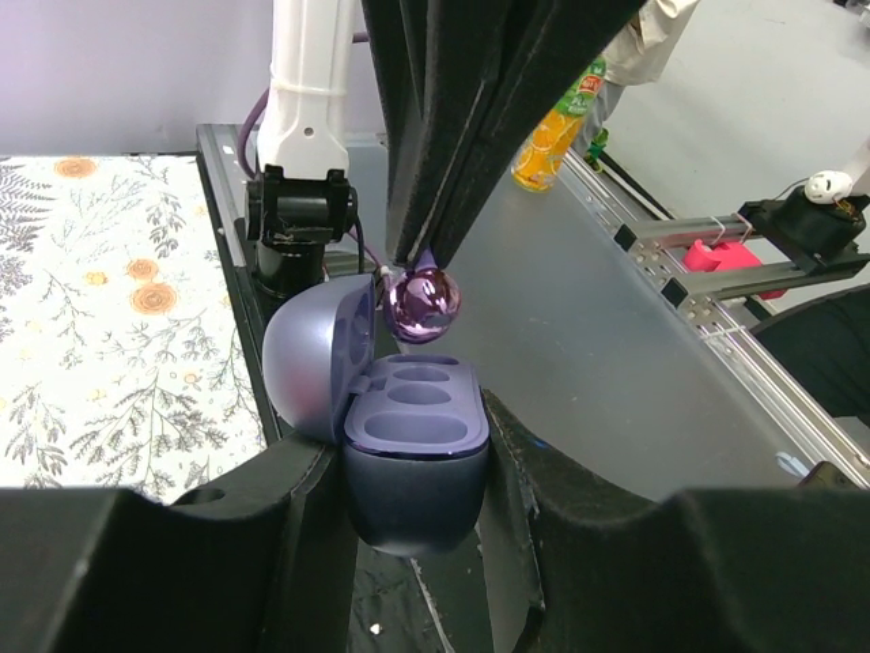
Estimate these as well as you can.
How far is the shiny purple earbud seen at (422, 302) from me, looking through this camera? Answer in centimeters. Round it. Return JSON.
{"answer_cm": 12}

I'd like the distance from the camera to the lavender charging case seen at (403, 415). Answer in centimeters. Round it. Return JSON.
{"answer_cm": 10}

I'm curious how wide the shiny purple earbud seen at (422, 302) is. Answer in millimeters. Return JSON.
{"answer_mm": 19}

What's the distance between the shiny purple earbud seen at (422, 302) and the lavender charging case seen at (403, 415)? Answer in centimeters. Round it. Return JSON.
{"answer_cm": 3}

